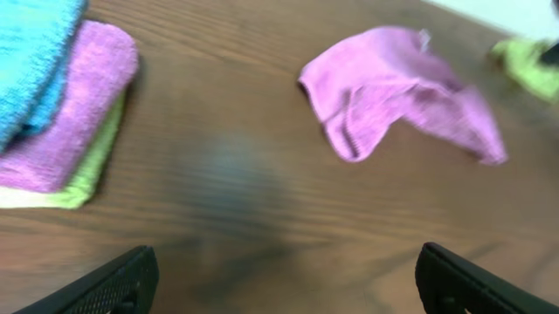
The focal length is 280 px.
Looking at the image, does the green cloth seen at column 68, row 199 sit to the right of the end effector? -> No
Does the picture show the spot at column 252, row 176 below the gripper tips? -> No
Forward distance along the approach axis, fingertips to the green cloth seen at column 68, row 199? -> 6.6 cm
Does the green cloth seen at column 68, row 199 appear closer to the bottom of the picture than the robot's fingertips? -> No
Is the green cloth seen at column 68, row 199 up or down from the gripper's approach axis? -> Down
